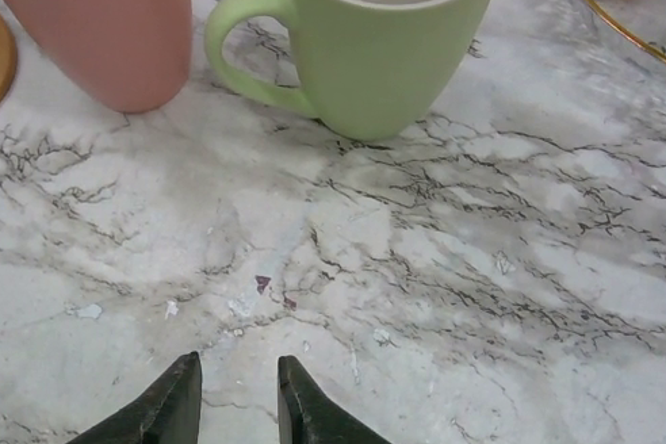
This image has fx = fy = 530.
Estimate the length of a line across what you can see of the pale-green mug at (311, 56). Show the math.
True size ~ 10.3 cm
Edges: (207, 56), (463, 56)
Size in the image = 463 - 207 = 256 px
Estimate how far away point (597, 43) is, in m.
0.277
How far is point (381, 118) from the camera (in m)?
0.245
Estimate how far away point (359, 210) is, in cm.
26.5
